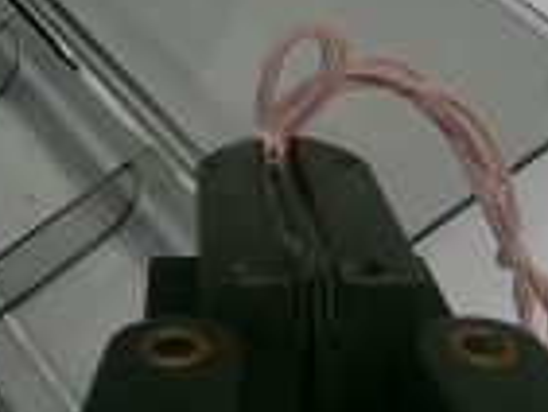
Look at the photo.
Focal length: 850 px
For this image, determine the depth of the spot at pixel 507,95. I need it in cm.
24.4
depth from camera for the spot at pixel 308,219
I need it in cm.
9.3
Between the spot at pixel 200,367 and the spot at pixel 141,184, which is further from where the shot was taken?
spot at pixel 141,184
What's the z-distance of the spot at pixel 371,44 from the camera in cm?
25.2
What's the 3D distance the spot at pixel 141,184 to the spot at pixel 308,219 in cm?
14.3
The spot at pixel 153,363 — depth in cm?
7.0
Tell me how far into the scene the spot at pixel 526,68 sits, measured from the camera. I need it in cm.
24.8
